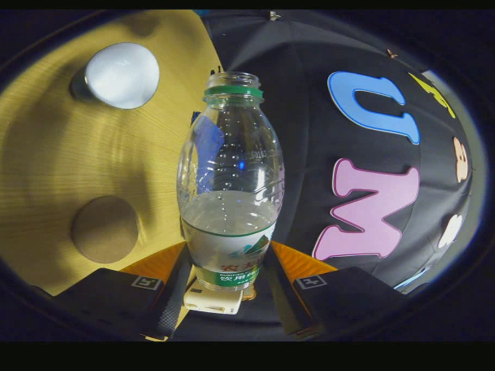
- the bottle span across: 6.0 cm
